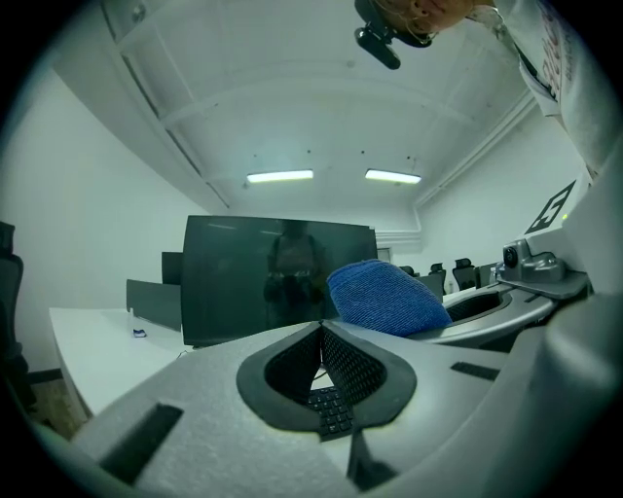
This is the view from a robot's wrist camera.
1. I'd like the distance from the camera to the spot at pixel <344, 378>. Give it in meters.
approximately 0.078 m
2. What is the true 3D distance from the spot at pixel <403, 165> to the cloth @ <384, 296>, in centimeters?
approximately 375.7 cm
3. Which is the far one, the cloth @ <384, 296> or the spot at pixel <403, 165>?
the spot at pixel <403, 165>
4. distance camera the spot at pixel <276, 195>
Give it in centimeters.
approximately 364.6 cm
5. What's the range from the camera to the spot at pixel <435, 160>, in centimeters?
approximately 240.7 cm
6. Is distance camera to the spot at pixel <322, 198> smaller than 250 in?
yes
